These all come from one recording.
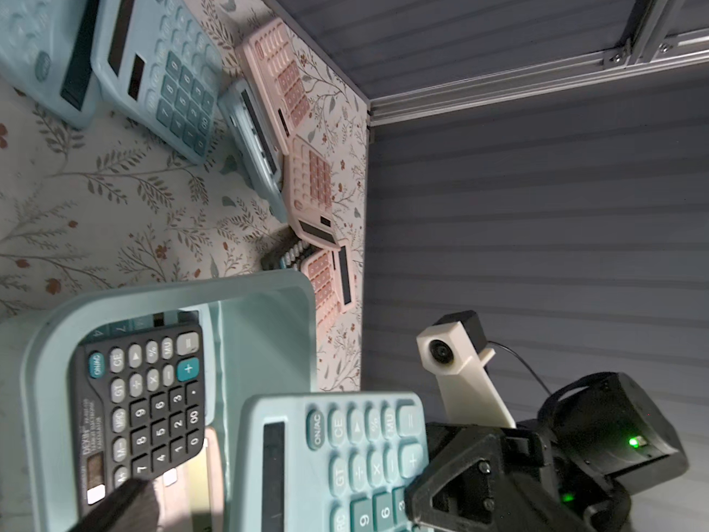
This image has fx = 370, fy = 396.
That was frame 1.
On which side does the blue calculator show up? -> left
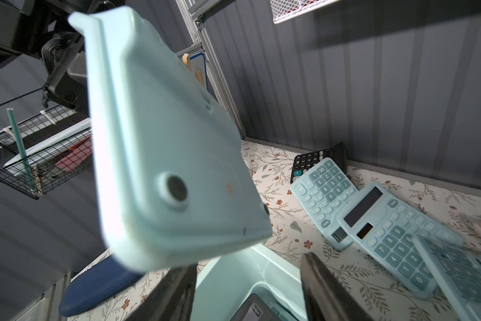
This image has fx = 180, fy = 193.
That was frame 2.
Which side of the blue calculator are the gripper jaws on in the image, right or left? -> left
